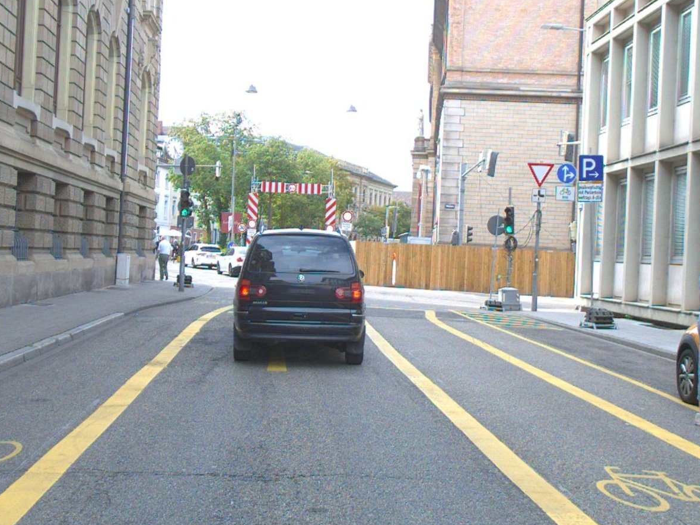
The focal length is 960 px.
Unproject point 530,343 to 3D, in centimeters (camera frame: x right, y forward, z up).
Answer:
(325, 1757, -139)

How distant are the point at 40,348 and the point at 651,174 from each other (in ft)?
58.5

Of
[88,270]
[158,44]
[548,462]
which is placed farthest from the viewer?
[158,44]

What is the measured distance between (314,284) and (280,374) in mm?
1183

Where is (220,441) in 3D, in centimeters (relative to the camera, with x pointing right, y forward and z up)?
(-102, 752, -134)

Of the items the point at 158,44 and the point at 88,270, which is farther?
the point at 158,44

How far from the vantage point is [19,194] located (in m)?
20.5

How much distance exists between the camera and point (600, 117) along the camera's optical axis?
98.2 ft

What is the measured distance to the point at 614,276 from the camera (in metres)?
28.1

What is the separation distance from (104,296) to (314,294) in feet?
44.6

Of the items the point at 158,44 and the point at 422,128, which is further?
the point at 422,128

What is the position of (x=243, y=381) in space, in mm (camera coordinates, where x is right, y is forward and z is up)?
(-1207, 10818, -1278)

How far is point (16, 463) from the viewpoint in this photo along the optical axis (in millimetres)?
6508

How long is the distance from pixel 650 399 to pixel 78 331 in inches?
355

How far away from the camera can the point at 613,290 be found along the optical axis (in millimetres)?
28076

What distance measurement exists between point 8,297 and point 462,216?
3191 cm

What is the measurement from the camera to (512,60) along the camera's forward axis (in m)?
49.7

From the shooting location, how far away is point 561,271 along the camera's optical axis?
4438 centimetres

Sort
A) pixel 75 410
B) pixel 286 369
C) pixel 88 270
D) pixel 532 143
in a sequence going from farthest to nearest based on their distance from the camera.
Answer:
pixel 532 143 → pixel 88 270 → pixel 286 369 → pixel 75 410

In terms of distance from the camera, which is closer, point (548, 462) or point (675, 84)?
point (548, 462)

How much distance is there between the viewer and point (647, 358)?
52.4 feet

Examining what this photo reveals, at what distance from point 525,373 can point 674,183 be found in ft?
42.5

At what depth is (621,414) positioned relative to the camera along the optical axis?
9.90m
